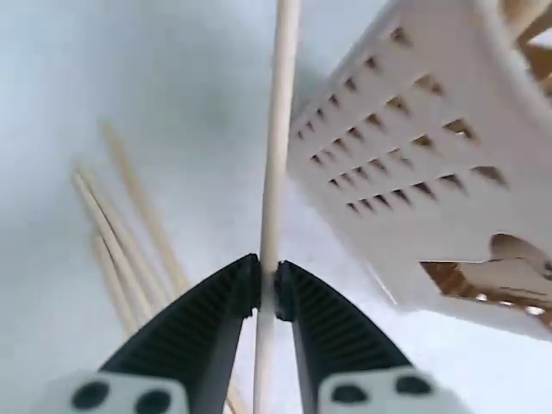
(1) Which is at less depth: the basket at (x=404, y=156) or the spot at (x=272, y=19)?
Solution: basket at (x=404, y=156)
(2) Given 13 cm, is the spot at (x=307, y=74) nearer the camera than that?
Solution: no
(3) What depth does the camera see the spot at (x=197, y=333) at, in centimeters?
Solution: 9.6
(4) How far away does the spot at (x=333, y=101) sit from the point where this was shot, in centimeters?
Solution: 18.4
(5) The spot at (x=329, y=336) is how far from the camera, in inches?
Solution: 3.7
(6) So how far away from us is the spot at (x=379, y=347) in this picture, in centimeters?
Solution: 9.0
